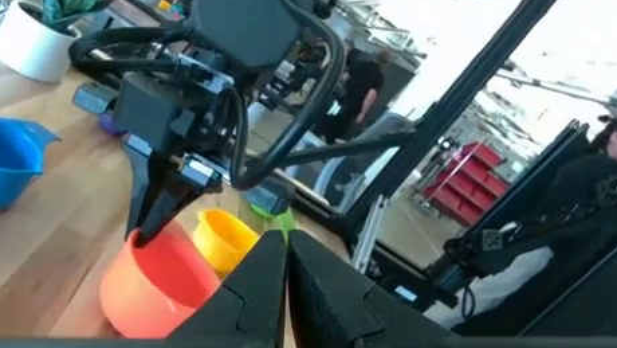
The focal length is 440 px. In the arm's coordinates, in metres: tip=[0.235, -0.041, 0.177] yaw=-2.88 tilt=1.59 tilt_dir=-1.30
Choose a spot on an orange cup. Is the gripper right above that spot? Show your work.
Orange cup: at (149, 298)
Where the gripper would land: below the picture
Offset right in the picture ≈ 0.002 m
Offset up in the picture ≈ 0.146 m
Picture right, in the arm's axes = (cos(yaw), sin(yaw)) = (cos(-2.88), sin(-2.88)) = (-0.966, -0.259)
Picture up, in the arm's axes = (-sin(yaw), cos(yaw)) = (0.259, -0.966)
Move = offset right × picture right + offset up × picture up = 0.002 × (-0.966, -0.259) + 0.146 × (0.259, -0.966) = (0.036, -0.142) m
Goal = tip + move = (0.235, -0.041) + (0.036, -0.142) = (0.271, -0.183) m
Distance to move = √(0.036² + (-0.142)²) = 0.146 m
Lined up (within 0.02 m)? 0.146 ≥ 0.02, so no
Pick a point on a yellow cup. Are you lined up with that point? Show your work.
Yellow cup: at (224, 237)
Where the gripper would land: below the picture
Offset right in the picture ≈ 0.065 m
Offset up in the picture ≈ 0.349 m
Picture right, in the arm's axes = (cos(yaw), sin(yaw)) = (cos(-2.88), sin(-2.88)) = (-0.966, -0.259)
Picture up, in the arm's axes = (-sin(yaw), cos(yaw)) = (0.259, -0.966)
Move = offset right × picture right + offset up × picture up = 0.065 × (-0.966, -0.259) + 0.349 × (0.259, -0.966) = (0.028, -0.354) m
Goal = tip + move = (0.235, -0.041) + (0.028, -0.354) = (0.263, -0.395) m
Distance to move = √(0.028² + (-0.354)²) = 0.355 m
Lined up (within 0.02 m)? 0.355 ≥ 0.02, so no
